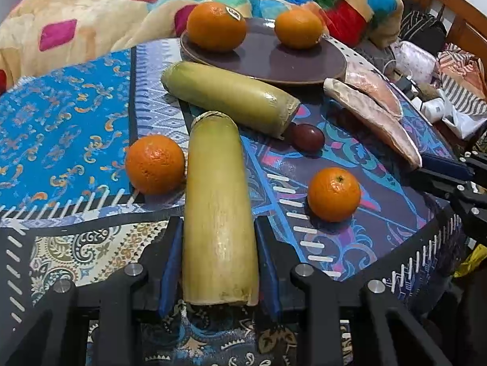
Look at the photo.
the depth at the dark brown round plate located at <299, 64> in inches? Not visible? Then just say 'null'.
10.1
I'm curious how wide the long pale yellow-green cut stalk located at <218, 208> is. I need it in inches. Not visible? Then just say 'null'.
1.3
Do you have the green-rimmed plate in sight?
no
